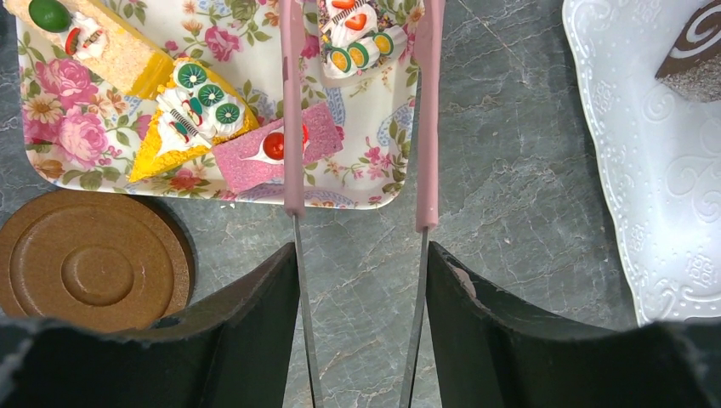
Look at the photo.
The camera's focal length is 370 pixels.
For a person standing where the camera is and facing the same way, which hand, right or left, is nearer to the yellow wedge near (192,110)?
Left
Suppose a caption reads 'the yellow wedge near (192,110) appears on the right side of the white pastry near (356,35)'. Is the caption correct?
No
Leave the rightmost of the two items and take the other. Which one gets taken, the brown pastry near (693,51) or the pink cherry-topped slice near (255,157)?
The pink cherry-topped slice
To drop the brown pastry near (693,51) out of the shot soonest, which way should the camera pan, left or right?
Left
